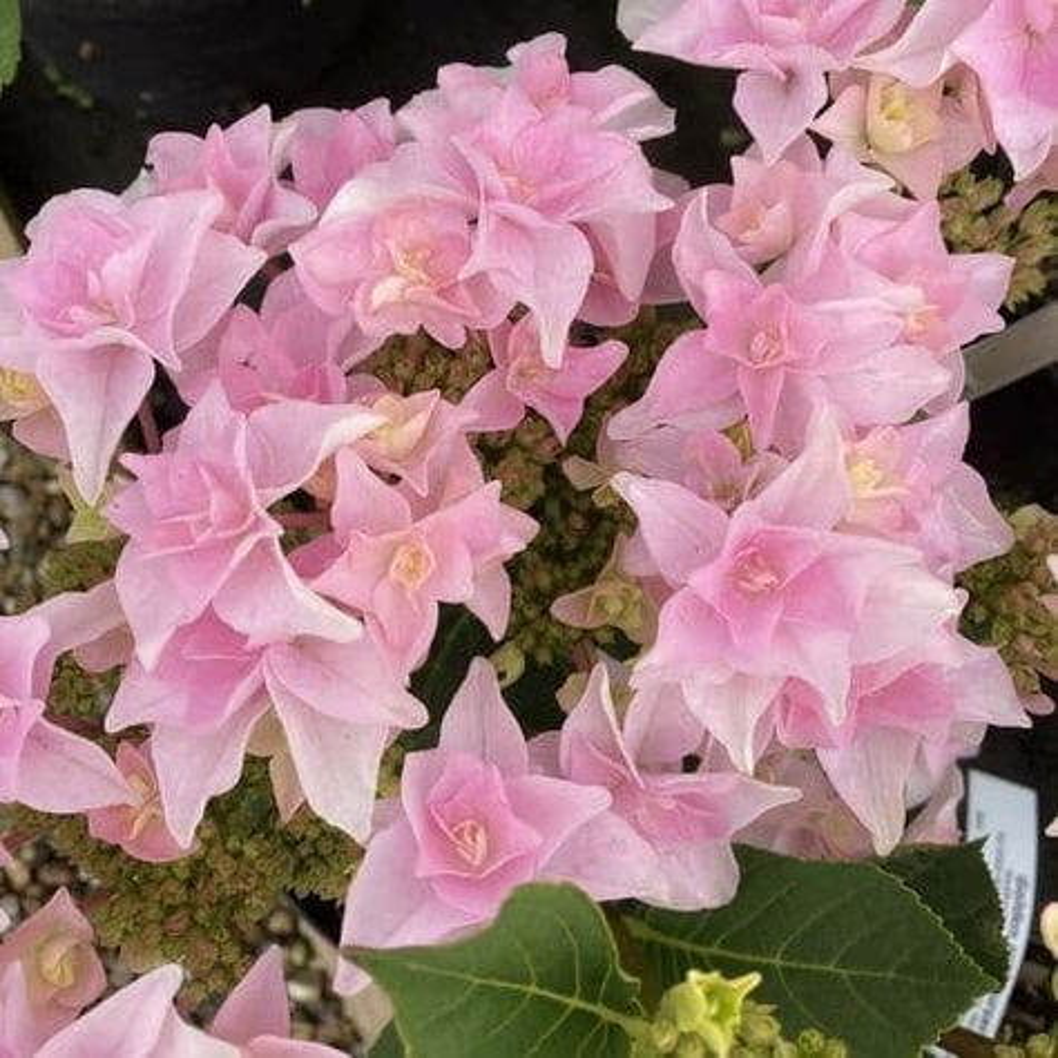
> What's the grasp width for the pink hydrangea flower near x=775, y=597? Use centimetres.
6.4 cm
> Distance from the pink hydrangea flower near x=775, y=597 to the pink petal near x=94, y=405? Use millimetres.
136 mm
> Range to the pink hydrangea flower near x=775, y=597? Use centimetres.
55.0 cm
